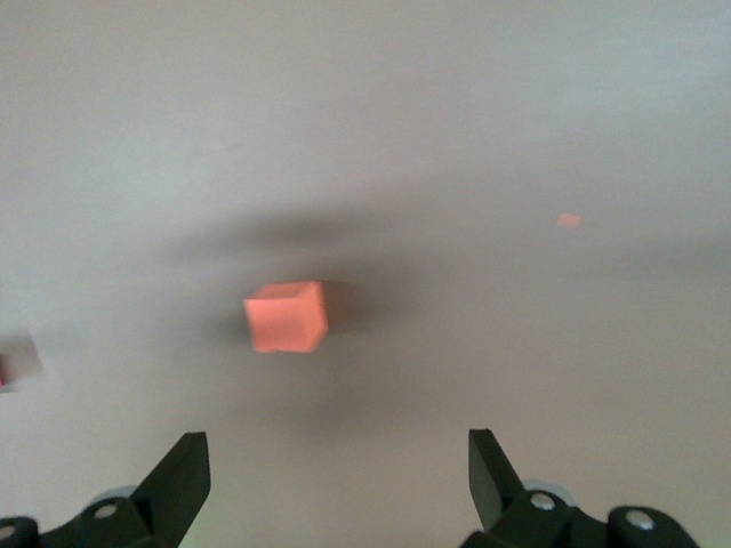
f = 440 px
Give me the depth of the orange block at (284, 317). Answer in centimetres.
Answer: 42.7 cm or so.
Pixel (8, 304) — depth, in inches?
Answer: Pixel (8, 304) sits about 23.2 in away.
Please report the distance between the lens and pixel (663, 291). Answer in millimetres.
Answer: It's about 429 mm away.
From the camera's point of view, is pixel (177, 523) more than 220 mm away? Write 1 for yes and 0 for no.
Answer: 0
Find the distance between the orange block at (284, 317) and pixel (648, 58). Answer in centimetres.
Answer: Looks like 39.8 cm.
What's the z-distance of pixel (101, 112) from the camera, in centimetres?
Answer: That's 48.7 cm.
